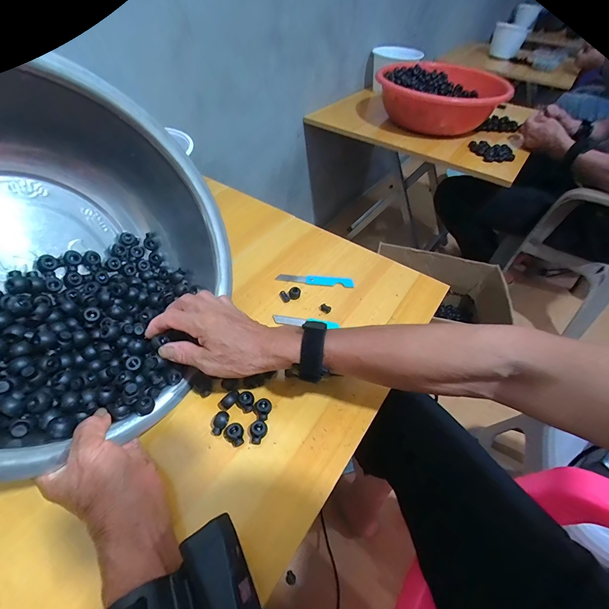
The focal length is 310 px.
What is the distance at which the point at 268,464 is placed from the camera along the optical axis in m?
0.306

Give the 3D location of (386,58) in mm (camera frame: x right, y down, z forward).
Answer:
(268, -802, 1019)

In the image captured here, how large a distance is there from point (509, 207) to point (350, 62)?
0.666m

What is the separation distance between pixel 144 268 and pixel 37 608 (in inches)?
12.63

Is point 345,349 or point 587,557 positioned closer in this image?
point 345,349

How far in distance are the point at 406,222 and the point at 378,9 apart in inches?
25.40

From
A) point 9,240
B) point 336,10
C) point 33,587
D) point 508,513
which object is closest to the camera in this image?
point 33,587

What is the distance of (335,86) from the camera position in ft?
3.205

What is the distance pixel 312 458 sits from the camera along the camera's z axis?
0.313m

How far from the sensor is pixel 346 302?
17.76 inches

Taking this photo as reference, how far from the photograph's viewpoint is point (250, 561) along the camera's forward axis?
0.826ft

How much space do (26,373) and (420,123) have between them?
3.266 feet

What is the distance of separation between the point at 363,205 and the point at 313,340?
53.12 inches

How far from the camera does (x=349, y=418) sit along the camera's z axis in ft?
1.116

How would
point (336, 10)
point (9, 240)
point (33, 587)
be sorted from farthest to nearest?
point (336, 10) > point (9, 240) > point (33, 587)

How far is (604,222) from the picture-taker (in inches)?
28.84

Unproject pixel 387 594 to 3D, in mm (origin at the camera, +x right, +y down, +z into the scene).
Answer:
(160, 561, 605)

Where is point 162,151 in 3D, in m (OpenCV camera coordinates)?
(-0.153, -0.166, 0.338)

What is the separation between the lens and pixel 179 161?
0.351 m

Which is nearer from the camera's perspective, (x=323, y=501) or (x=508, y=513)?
(x=323, y=501)

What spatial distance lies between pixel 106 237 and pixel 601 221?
100.7 cm

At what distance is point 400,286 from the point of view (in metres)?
0.474

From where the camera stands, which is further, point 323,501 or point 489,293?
point 489,293
